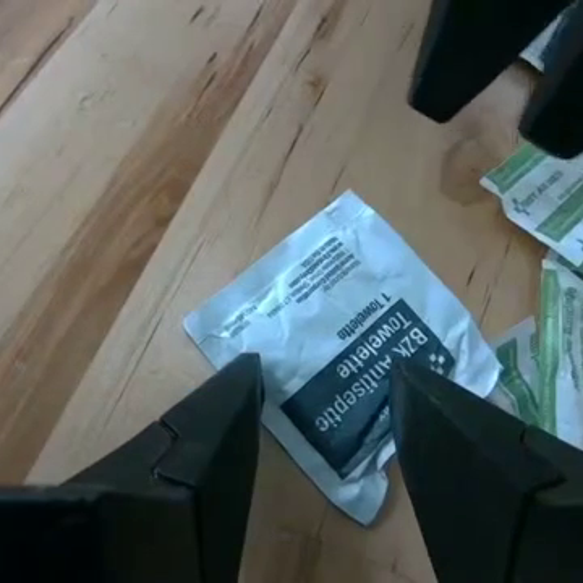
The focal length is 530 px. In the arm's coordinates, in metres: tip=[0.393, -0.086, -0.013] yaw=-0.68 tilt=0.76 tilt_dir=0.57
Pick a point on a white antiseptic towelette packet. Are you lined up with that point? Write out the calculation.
White antiseptic towelette packet: at (332, 365)
Going straight down, the gripper lands at: (323, 387)
Offset right in the image: about -0.001 m
Offset up in the image: about 0.003 m
Image right, in the arm's axes = (cos(yaw), sin(yaw)) = (cos(-0.68), sin(-0.68)) = (0.778, -0.629)
Image up, in the arm's axes = (-sin(yaw), cos(yaw)) = (0.629, 0.778)
Move = offset right * image right + offset up * image up = -0.001 * (0.778, -0.629) + 0.003 * (0.629, 0.778) = (0.001, 0.003) m
Goal = tip + move = (0.393, -0.086) + (0.001, 0.003) = (0.394, -0.083) m
Distance to move = sqrt(0.001^2 + 0.003^2) = 0.003 m
Lined up (within 0.02 m)? 0.003 < 0.02, so yes
